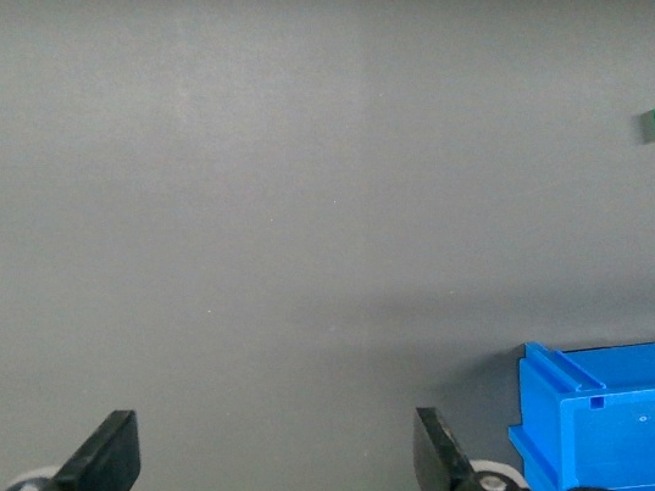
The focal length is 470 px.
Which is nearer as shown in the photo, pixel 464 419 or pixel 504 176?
pixel 504 176

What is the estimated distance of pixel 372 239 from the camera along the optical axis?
0.586 metres

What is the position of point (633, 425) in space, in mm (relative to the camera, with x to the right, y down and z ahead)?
(399, 236, 621)

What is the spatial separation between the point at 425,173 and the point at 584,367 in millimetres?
291

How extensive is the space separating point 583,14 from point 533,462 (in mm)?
519

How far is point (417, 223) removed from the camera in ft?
1.916

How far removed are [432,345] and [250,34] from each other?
0.437 m

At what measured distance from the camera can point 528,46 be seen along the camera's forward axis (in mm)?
555

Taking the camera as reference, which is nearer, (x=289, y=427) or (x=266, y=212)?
(x=266, y=212)

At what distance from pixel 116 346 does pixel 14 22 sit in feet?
1.339

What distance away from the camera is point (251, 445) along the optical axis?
626 mm

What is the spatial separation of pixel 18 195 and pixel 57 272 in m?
0.106

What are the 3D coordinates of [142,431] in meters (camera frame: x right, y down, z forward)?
(-0.252, 0.254, 0.621)

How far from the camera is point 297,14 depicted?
545mm

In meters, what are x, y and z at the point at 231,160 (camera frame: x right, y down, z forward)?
(-0.116, -0.103, 0.569)

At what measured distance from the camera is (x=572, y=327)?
605 millimetres

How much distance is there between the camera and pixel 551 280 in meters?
0.596

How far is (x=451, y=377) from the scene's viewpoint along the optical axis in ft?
2.015

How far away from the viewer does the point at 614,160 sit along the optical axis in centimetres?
57.6

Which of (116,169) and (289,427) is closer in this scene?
(116,169)

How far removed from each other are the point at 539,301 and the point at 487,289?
0.068 metres
